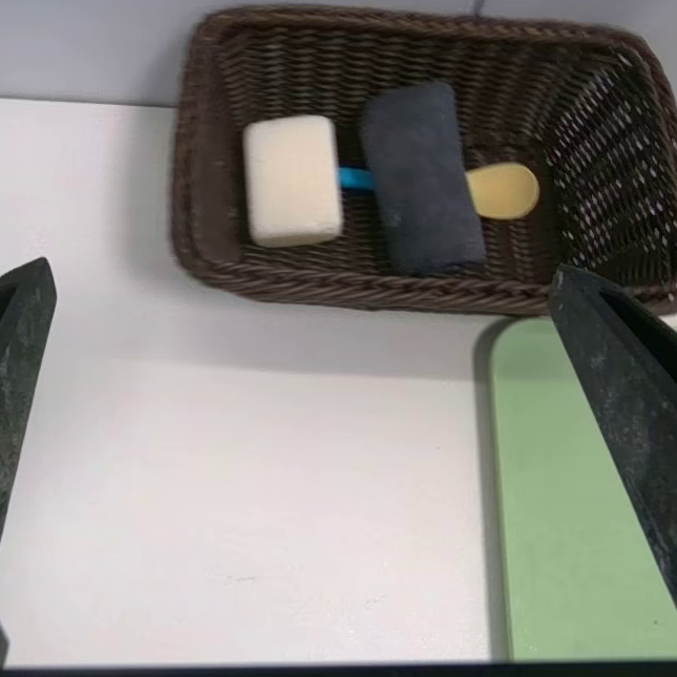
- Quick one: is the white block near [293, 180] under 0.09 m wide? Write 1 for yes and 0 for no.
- 1
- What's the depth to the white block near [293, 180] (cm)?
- 46 cm or so.
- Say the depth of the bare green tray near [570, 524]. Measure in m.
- Estimated at 0.40 m.
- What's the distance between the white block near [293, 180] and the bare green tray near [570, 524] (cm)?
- Estimated: 28 cm.
